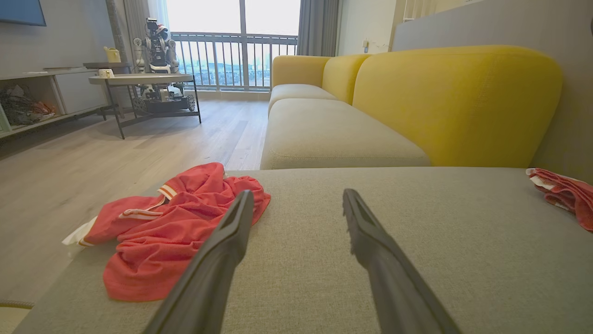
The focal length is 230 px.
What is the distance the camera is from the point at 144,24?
307.9 centimetres

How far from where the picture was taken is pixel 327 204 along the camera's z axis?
0.378 metres

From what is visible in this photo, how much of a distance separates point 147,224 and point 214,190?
0.330 feet

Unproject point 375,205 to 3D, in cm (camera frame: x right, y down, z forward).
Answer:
(12.9, 4.8, 37.7)

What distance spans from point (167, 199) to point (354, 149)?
56.8 cm

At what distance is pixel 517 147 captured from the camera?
69.7cm

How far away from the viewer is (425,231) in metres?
0.322

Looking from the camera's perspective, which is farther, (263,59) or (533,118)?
(263,59)

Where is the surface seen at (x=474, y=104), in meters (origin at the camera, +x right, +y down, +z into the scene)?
(0.526, -0.215, 0.655)

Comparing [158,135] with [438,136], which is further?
[158,135]

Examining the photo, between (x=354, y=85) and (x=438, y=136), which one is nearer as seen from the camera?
(x=438, y=136)

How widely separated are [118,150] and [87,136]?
2.004 feet

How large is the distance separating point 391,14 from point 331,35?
1.902 meters

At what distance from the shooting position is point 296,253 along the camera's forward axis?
0.285 metres

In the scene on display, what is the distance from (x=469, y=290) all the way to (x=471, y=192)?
247 mm

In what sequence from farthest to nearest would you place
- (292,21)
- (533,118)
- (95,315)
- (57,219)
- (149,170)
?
(292,21) > (149,170) > (57,219) > (533,118) > (95,315)

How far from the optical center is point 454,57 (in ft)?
2.435

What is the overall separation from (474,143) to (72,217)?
1.567m

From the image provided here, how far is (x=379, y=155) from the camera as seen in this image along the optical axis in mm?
740

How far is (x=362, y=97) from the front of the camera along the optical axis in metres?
1.491

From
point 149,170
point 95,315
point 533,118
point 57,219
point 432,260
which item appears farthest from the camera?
point 149,170

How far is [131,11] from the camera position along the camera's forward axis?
294.3 cm

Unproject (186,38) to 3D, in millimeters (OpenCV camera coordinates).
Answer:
(-1773, -2222, 3557)
